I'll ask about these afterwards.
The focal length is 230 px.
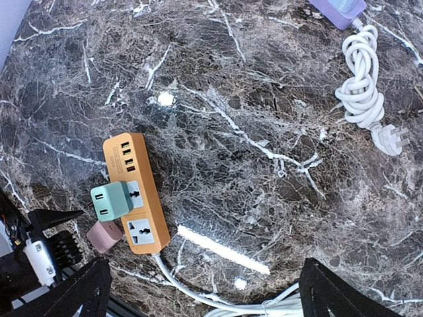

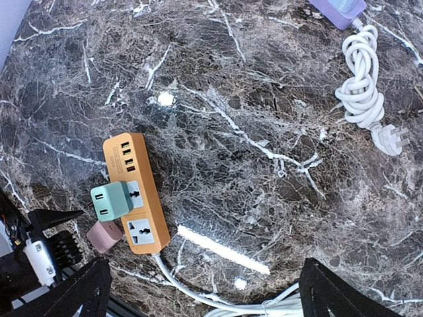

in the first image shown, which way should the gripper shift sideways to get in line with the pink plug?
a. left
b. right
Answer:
a.
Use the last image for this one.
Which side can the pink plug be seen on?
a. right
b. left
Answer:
b.
